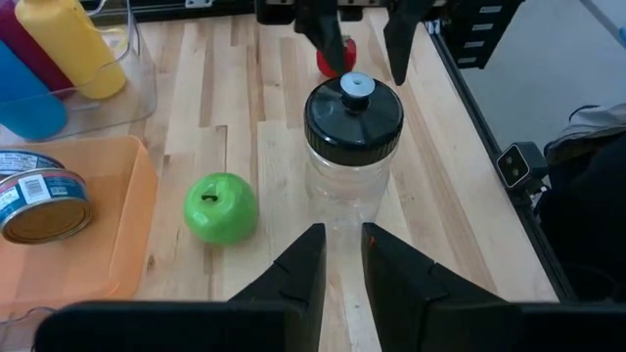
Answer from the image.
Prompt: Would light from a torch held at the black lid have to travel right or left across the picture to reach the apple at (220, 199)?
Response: left

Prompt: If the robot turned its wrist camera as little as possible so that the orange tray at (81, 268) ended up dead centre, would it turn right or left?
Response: left

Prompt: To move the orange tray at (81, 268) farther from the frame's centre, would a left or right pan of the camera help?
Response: right

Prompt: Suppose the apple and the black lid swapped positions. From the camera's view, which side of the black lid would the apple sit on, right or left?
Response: right

